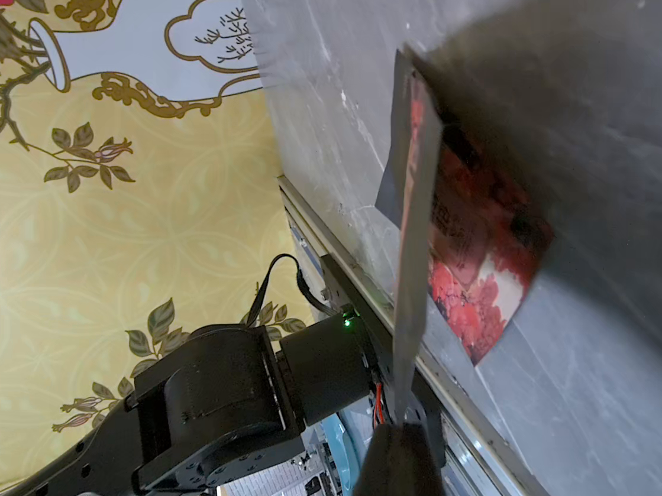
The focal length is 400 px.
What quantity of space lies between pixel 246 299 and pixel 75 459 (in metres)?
0.347

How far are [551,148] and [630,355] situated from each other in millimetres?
51

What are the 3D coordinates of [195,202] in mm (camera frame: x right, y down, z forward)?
(-169, -58, 547)

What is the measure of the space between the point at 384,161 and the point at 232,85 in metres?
0.371

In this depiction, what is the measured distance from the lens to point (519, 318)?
127mm

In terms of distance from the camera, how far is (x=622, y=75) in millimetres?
68

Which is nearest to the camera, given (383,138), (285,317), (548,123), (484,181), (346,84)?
(548,123)

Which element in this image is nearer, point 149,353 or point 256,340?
point 256,340

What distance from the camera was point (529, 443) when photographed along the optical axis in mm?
148

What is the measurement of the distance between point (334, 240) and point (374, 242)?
11.3 centimetres

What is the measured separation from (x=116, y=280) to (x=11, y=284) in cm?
9.8

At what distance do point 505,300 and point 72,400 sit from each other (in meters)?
0.628

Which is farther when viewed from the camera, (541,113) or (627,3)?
(541,113)

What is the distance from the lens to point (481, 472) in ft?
0.650

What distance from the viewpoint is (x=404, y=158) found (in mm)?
169

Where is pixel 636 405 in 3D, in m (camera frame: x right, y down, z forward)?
(0.076, 0.037, 0.091)

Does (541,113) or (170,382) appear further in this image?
(170,382)

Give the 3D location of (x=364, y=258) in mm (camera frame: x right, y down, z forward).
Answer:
(26, 6, 283)

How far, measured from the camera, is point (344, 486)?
16.30 inches

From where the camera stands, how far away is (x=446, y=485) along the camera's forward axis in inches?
9.62

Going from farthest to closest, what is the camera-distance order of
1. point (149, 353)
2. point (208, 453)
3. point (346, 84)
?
point (149, 353) → point (208, 453) → point (346, 84)

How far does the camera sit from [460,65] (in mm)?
116

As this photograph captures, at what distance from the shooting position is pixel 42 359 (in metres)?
0.560
